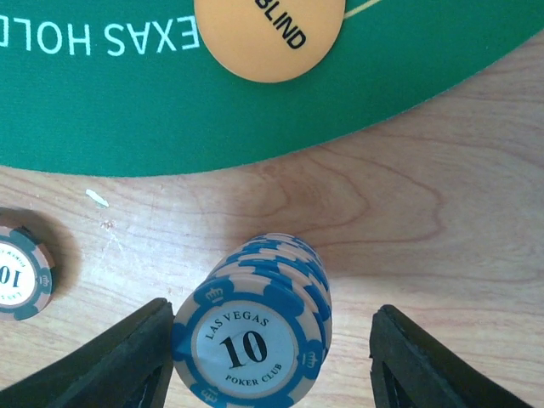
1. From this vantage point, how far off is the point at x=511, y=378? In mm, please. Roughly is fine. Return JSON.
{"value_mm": 133}
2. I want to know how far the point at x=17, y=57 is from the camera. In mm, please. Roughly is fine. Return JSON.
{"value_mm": 119}
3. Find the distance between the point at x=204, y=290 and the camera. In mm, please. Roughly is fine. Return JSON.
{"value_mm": 83}
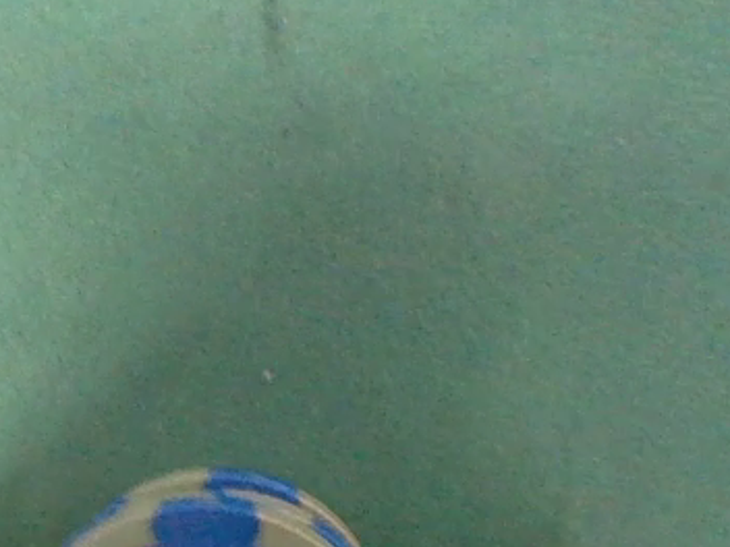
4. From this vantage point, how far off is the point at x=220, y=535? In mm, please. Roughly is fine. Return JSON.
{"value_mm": 81}
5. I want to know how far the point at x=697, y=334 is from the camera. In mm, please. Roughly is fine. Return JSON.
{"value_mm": 98}
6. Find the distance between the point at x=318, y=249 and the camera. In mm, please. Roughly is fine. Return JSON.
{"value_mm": 93}
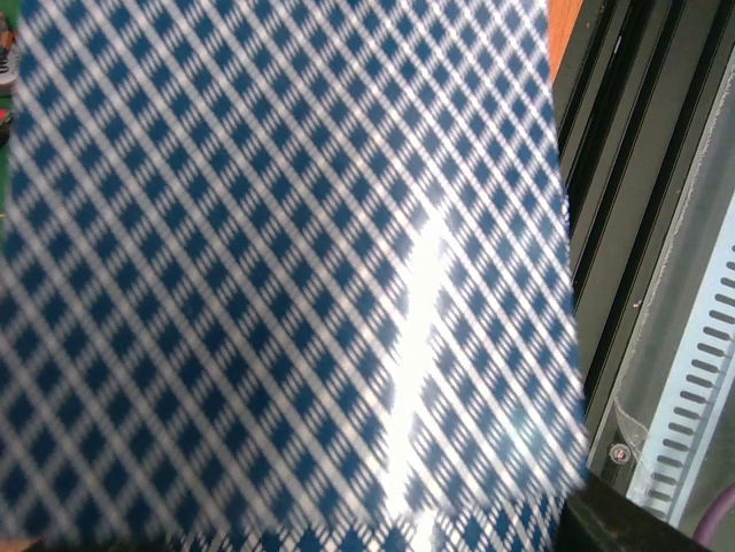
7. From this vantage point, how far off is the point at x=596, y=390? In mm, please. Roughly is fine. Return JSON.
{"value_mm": 280}
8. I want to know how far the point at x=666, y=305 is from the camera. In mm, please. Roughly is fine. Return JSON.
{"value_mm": 281}
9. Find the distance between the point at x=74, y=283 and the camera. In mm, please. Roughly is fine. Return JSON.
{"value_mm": 51}
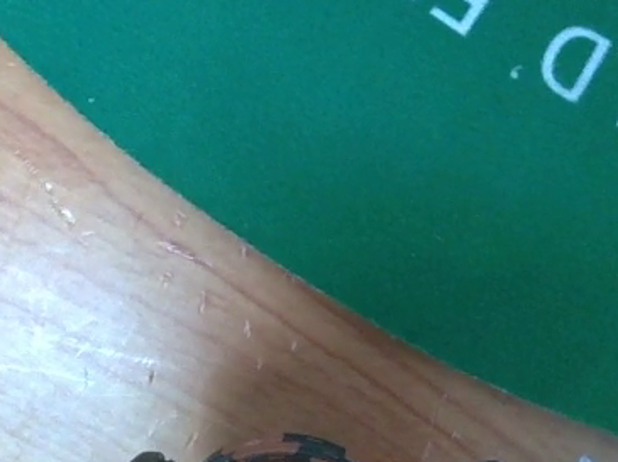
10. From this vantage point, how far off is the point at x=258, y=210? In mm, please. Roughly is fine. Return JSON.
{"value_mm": 102}
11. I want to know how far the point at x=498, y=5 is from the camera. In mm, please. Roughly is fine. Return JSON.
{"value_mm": 97}
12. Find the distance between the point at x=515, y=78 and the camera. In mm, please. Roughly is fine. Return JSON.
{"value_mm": 98}
